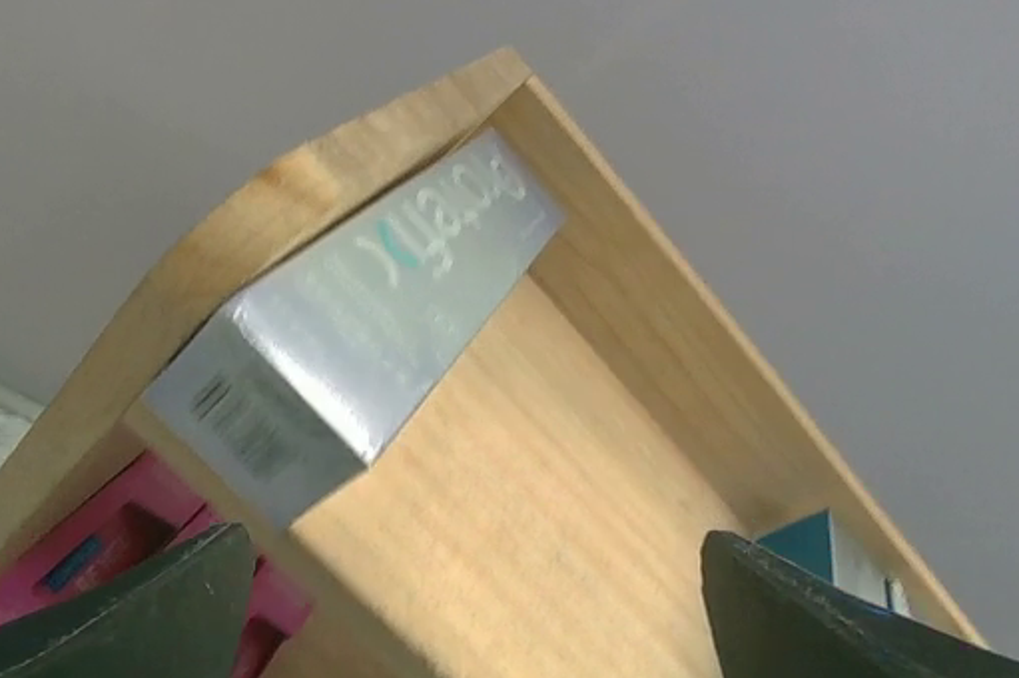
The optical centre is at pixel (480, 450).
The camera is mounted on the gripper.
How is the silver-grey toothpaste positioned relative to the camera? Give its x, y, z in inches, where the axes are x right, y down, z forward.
(-1.1, -1.3, 7.0)
